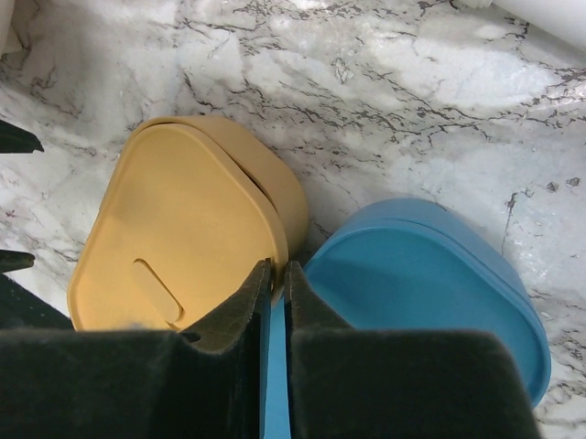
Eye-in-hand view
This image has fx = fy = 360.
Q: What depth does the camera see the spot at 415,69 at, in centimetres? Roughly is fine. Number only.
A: 16
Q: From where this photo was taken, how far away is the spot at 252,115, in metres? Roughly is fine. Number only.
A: 0.20
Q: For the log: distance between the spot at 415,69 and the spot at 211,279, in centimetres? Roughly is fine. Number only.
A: 13
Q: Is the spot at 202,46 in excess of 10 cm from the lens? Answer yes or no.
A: yes
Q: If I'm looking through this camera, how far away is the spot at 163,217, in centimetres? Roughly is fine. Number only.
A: 18
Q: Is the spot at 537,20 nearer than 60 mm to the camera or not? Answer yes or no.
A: no
